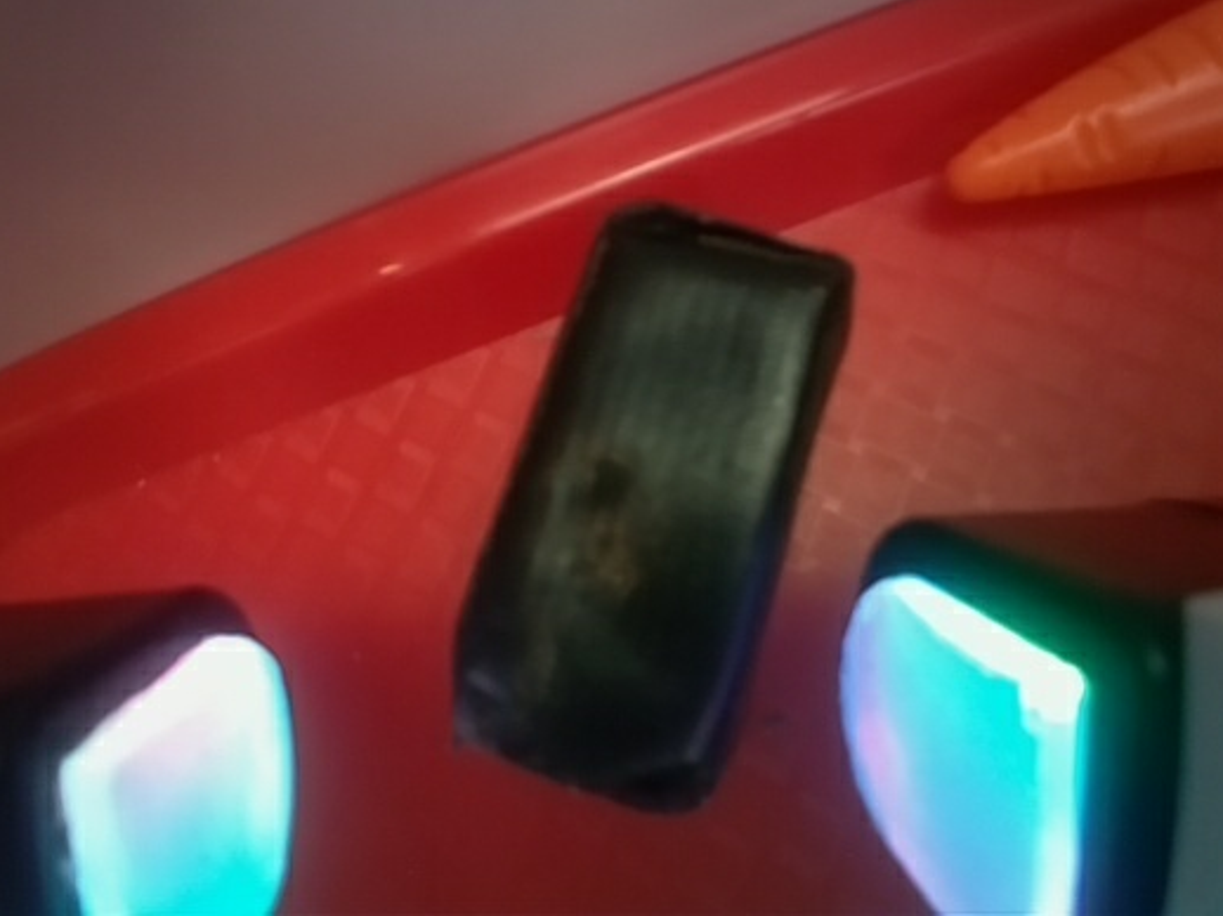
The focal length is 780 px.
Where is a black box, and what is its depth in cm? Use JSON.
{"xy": [659, 504], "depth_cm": 6.2}
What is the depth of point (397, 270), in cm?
10.3
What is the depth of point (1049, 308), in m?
0.100
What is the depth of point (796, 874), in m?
0.088
